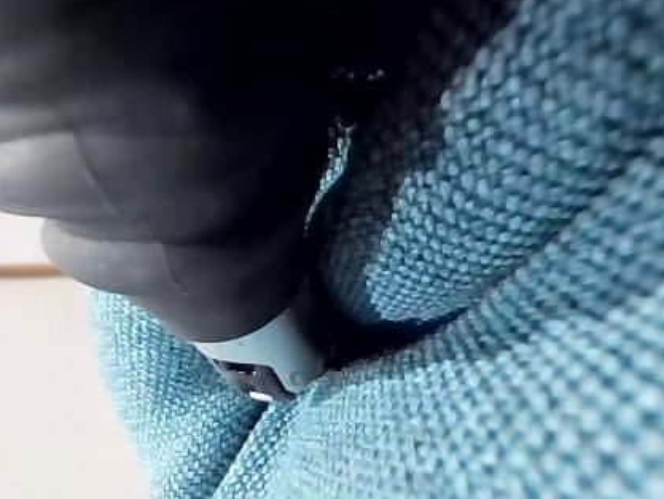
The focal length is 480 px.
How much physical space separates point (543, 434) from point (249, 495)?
0.207 feet

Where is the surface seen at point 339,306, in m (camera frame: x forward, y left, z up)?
(0.076, -0.001, -0.009)

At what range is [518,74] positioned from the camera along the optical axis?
0.163ft

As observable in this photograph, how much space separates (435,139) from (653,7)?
0.87 inches

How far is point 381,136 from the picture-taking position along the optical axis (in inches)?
2.46

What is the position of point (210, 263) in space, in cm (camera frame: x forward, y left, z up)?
(6.3, 1.6, -0.2)

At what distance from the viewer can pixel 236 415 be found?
9.7 cm

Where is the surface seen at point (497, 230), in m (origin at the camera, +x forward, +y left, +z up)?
(0.058, -0.020, 0.002)

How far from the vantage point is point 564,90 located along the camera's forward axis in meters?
0.05

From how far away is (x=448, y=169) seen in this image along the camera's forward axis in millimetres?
57

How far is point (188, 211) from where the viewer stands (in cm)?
5.7

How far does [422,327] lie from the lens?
0.07 meters

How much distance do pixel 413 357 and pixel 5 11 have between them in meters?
0.06

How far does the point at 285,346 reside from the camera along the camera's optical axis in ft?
0.25

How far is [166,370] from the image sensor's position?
99mm

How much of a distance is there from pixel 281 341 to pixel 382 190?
1.17 inches

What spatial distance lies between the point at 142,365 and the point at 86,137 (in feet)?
0.20
